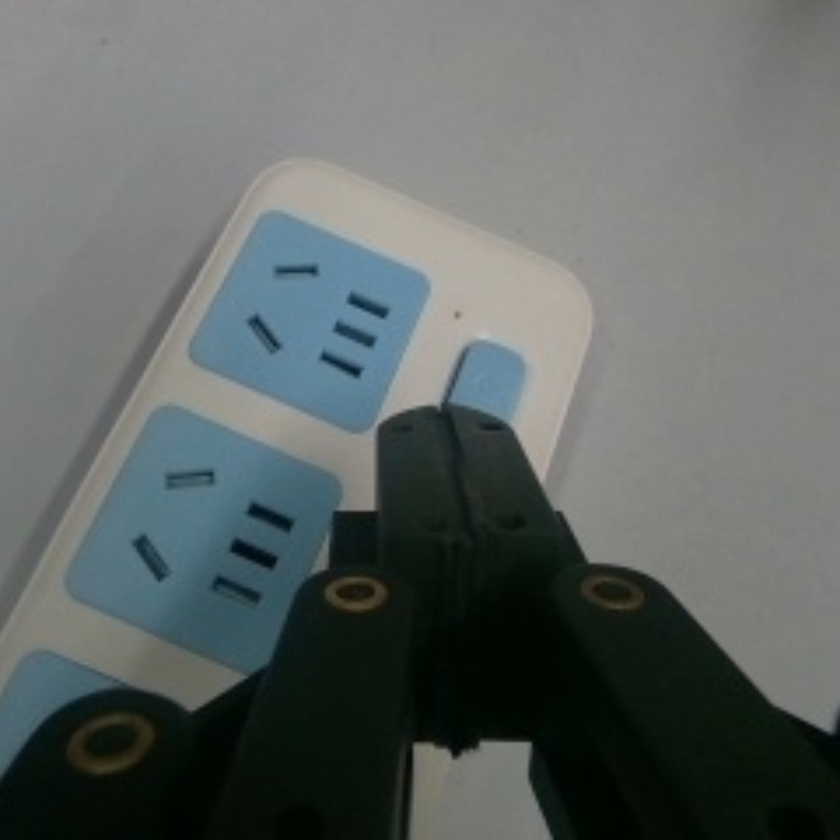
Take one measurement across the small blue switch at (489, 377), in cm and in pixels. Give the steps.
Real size ≈ 1.2 cm
Opposite edges: (455, 367), (518, 387)
Size in pixels = √((518 − 455)² + (387 − 367)²) = 66 px
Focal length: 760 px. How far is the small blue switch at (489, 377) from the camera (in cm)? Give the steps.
Distance = focal length × real size ÷ size in pixels = 760 × 1.2 ÷ 66 = 13.8 cm
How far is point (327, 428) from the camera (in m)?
0.131
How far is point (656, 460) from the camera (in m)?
0.169
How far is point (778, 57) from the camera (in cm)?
21.1
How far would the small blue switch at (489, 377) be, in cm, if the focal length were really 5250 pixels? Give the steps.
Distance = focal length × real size ÷ size in pixels = 5250 × 1.2 ÷ 66 = 95.5 cm
